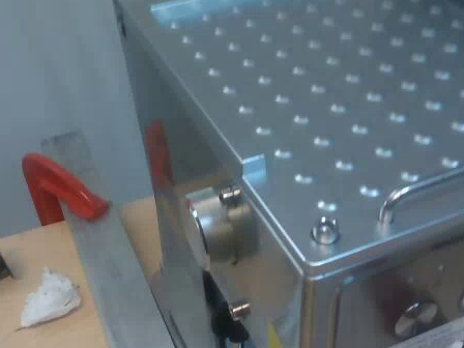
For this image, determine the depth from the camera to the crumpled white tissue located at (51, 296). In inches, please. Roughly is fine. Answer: That's 24 in.
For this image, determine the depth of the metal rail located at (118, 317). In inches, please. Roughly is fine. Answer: That's 22 in.
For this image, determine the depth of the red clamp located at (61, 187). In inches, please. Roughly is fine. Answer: That's 26 in.
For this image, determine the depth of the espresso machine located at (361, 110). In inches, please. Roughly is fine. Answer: That's 10 in.
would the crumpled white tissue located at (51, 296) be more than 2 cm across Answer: Yes
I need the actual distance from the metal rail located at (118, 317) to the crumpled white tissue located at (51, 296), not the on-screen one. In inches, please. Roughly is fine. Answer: About 4 in.
